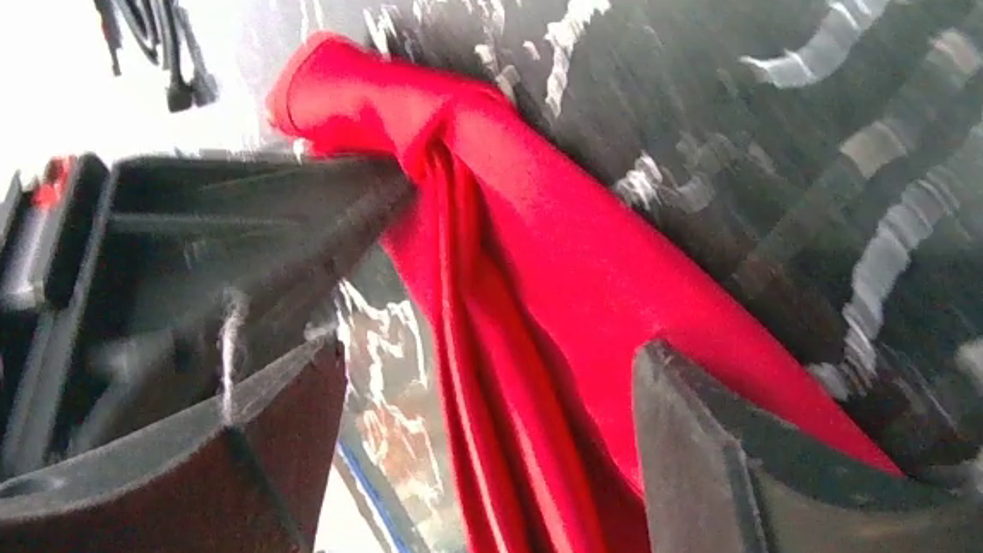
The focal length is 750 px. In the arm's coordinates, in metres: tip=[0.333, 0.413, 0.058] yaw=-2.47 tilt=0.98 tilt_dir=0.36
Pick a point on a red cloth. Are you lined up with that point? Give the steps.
Red cloth: pixel (549, 284)
Spot straight below the gripper: (581, 308)
Gap right in the image ≈ -0.012 m
Gap up in the image ≈ -0.001 m
Image right, in the arm's axes = (cos(yaw), sin(yaw)) = (cos(-2.47), sin(-2.47)) = (-0.783, -0.622)
Image up, in the arm's axes = (-sin(yaw), cos(yaw)) = (0.622, -0.783)
Move = gap right × image right + gap up × image up = -0.012 × (-0.783, -0.622) + (-0.001) × (0.622, -0.783) = (0.009, 0.008) m
Target = tip + move = (0.333, 0.413) + (0.009, 0.008) = (0.342, 0.421) m
Distance to move = √(0.009² + 0.008²) = 0.012 m
Lined up (within 0.02 m)? 0.012 < 0.02, so yes
